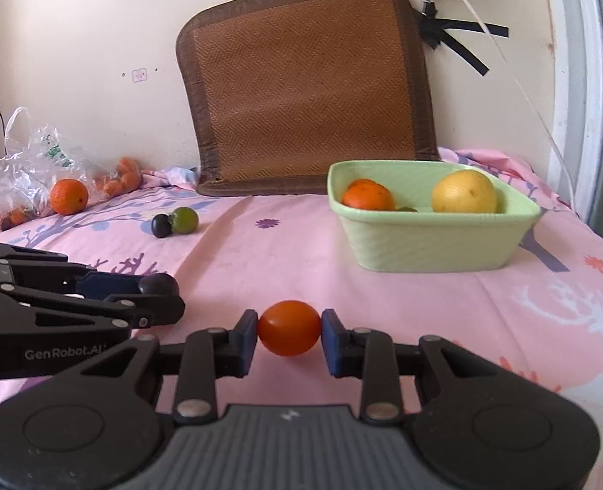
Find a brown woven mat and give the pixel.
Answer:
(308, 91)

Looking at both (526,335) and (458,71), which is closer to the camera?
(526,335)

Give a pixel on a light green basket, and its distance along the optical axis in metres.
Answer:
[436,245], 0.209 metres

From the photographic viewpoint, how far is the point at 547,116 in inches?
15.87

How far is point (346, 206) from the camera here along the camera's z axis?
224 millimetres

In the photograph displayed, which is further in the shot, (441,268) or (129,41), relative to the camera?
(129,41)

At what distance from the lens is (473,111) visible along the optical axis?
0.432 m

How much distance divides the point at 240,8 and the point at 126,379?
0.521 meters

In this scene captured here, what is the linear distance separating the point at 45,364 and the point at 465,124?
1.847 ft

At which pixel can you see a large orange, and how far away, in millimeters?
[69, 196], 405 millimeters

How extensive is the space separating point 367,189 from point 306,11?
345 millimetres

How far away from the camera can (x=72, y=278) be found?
158 mm

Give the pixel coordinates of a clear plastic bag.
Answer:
(26, 172)

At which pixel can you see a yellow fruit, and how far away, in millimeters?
(464, 192), 240 millimeters

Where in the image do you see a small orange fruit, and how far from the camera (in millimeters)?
[290, 327], 129 millimeters

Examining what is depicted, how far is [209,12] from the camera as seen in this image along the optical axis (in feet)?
1.316

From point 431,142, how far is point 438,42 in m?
0.166

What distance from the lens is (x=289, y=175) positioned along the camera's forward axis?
0.488 meters

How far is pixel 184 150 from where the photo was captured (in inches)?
20.99

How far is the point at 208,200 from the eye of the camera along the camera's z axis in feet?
1.391

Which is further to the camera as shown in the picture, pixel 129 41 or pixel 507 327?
pixel 129 41

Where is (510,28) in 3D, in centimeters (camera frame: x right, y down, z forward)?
(35.2, -35.3, 35.0)

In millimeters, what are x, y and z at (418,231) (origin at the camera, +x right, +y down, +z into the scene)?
(77, -9, 201)
